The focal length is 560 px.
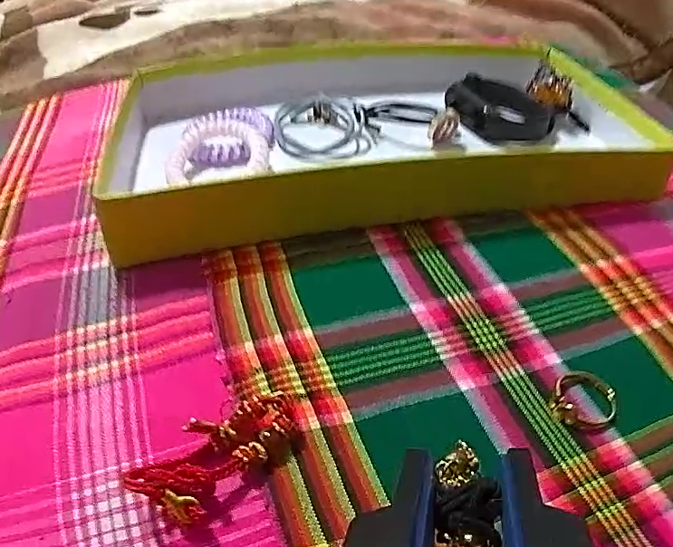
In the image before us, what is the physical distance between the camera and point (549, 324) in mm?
194

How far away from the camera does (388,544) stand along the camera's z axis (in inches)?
3.18

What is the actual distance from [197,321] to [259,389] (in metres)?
0.041

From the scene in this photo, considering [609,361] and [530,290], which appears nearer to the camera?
[609,361]

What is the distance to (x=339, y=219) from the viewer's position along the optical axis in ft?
0.763

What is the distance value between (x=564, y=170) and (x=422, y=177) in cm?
7.0

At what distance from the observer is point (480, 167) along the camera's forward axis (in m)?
0.229

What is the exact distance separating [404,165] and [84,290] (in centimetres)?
14.1

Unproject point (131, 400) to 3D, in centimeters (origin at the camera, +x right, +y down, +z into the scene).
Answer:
(-6.9, 4.0, 17.3)

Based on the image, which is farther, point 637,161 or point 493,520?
point 637,161

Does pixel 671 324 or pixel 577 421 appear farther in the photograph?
pixel 671 324

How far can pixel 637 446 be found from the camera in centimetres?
15.2

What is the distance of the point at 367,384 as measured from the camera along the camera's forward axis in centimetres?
17.6

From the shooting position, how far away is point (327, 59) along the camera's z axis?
0.336 meters

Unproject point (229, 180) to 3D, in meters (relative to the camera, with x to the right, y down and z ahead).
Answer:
(-0.042, -0.035, 0.209)

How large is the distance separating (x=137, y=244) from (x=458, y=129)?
18.9cm

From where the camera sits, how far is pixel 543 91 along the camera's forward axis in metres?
0.313

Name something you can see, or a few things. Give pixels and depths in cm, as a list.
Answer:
- black-and-gold charm (460,508): 10.9 cm
